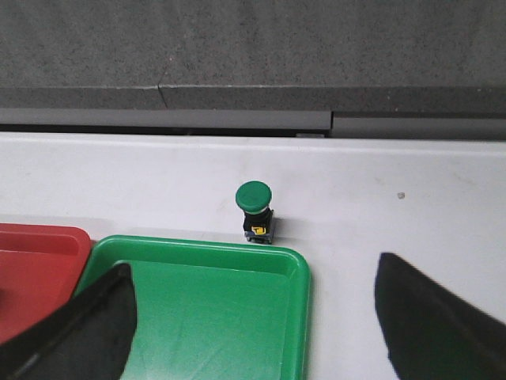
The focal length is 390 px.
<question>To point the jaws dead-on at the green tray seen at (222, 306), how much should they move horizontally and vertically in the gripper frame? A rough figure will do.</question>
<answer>Left by 34mm, down by 199mm</answer>
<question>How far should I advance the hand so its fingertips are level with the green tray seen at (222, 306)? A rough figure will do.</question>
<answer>About 242mm</answer>
